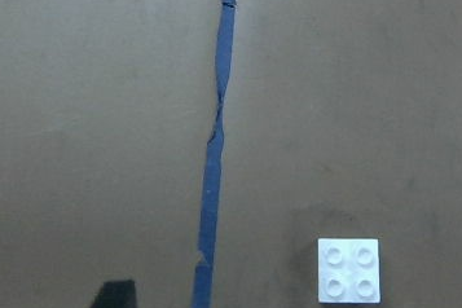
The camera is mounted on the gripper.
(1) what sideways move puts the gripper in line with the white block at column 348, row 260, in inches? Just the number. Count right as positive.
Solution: 1.1
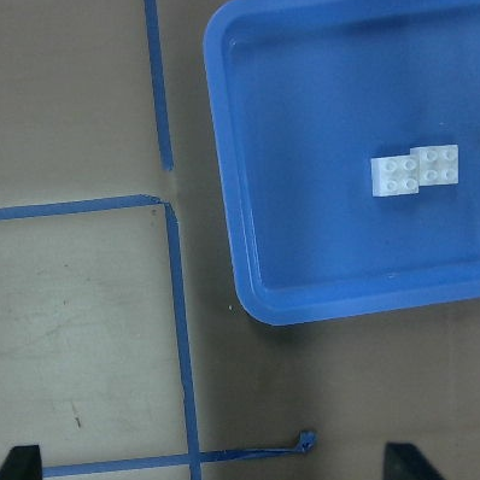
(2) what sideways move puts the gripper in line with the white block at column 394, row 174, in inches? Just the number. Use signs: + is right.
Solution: 6.7
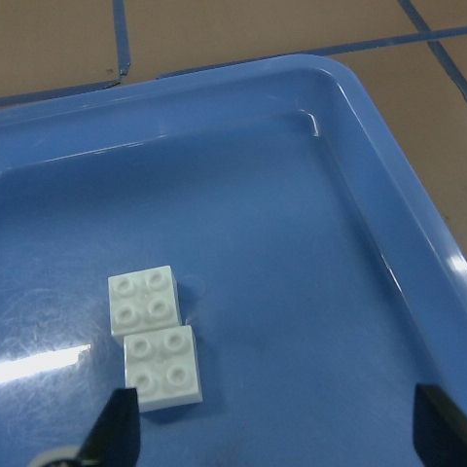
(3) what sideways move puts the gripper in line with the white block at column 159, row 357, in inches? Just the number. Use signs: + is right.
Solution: -1.9
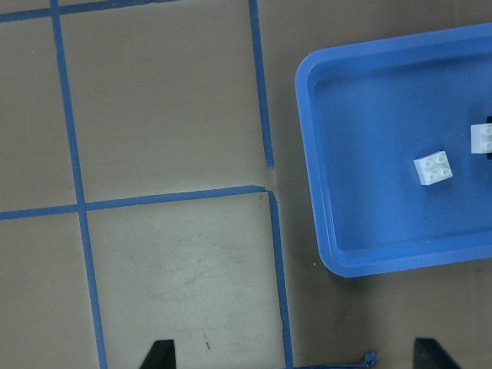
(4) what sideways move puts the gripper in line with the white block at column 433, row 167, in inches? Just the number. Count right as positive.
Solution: 7.1
